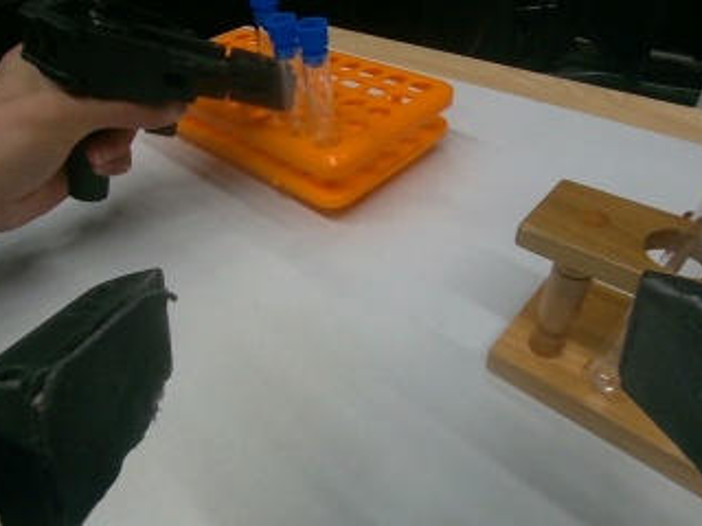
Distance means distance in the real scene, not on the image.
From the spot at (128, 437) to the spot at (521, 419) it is 168 millimetres.
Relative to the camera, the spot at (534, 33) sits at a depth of 1679 millimetres.
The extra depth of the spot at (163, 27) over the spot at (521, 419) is 75 millimetres.
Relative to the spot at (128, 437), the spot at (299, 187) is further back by 228 millimetres.
